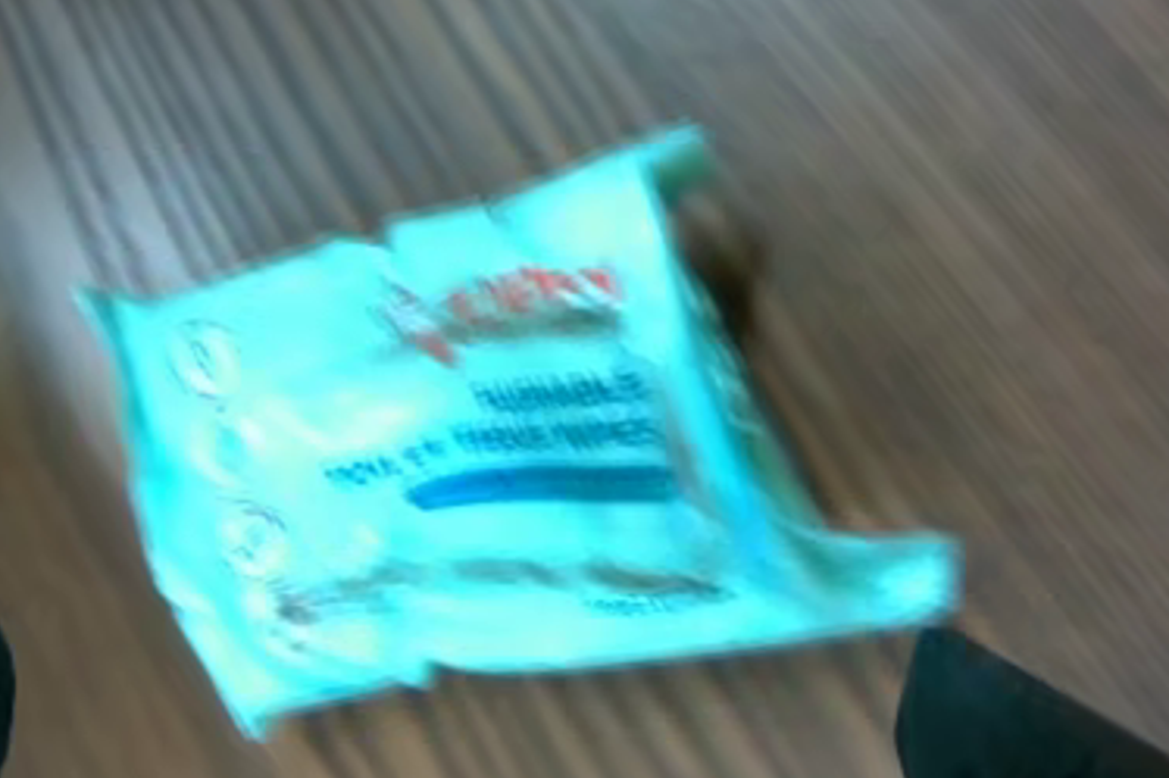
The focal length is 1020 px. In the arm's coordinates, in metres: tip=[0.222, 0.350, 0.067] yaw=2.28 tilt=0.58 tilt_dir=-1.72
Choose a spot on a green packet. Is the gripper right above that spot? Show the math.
Green packet: pixel (470, 479)
Spot straight below the gripper: (600, 555)
Error right in the picture ≈ -0.021 m
Error up in the picture ≈ 0.009 m
Picture right, in the arm's axes = (cos(yaw), sin(yaw)) = (cos(2.28), sin(2.28)) = (-0.651, 0.759)
Picture up, in the arm's axes = (-sin(yaw), cos(yaw)) = (-0.759, -0.651)
Move = error right × picture right + error up × picture up = -0.021 × (-0.651, 0.759) + 0.009 × (-0.759, -0.651) = (0.007, -0.022) m
New position = tip + move = (0.222, 0.350) + (0.007, -0.022) = (0.229, 0.328) m
Length of the move = √(0.007² + (-0.022)²) = 0.023 m
Lined up (within 0.02 m)? 0.023 ≥ 0.02, so no
